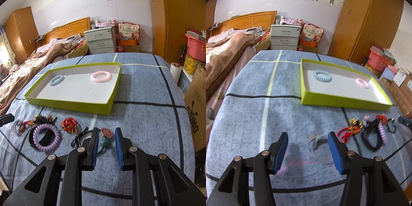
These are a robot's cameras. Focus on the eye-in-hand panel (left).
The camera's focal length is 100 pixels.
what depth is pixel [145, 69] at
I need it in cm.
Looks like 26.0 cm.
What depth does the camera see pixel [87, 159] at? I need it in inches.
Maybe 2.6 in.
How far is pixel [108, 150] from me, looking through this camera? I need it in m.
0.133 m.
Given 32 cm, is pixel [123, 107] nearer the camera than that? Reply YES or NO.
YES
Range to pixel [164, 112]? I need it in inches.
Its depth is about 6.1 in.
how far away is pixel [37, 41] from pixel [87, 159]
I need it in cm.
Just about 260.1 cm.
